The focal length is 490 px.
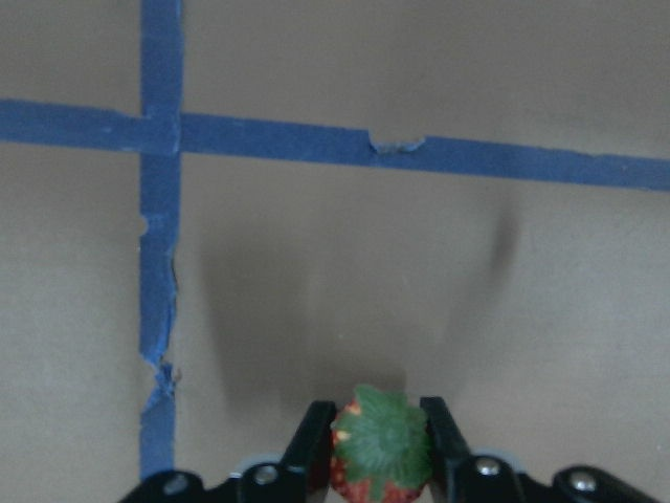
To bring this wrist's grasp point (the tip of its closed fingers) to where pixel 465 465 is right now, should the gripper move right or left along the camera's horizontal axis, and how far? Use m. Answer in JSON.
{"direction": "right", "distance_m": 0.018}

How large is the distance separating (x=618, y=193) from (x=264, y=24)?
11.8 cm

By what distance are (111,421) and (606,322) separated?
16.0cm

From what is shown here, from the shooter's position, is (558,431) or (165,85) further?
(558,431)

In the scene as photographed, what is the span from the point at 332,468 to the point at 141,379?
58 mm

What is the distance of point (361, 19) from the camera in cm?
12.5

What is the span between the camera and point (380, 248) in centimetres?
14.1

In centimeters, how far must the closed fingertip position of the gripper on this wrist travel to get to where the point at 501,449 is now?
4.7

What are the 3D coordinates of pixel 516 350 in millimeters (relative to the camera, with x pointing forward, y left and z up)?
(160, -59, -32)

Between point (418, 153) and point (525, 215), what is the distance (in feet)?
0.132

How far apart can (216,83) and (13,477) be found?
12.2 cm

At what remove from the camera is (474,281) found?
15.0 cm

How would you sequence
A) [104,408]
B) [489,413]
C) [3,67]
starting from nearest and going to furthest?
1. [3,67]
2. [104,408]
3. [489,413]

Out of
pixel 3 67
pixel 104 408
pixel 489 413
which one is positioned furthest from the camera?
pixel 489 413

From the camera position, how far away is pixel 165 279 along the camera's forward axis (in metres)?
0.130

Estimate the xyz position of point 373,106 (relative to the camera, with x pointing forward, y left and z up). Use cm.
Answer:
(13.1, -1.0, 4.0)

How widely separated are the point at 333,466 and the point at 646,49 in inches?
5.91

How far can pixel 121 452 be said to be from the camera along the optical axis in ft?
0.458

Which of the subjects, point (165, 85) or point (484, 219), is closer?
point (165, 85)

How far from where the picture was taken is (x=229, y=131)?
0.409 ft

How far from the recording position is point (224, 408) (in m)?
0.143

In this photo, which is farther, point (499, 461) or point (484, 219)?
point (484, 219)

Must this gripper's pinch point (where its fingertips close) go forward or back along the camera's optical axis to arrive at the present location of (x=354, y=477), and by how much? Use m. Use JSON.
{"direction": "back", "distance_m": 0.036}

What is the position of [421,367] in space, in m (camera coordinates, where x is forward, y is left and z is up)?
(0.154, -0.027, -0.036)

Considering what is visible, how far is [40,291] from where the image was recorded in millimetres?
124

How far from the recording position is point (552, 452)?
0.174m

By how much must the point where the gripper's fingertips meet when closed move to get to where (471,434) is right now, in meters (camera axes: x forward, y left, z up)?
(0.004, -0.034, -0.004)
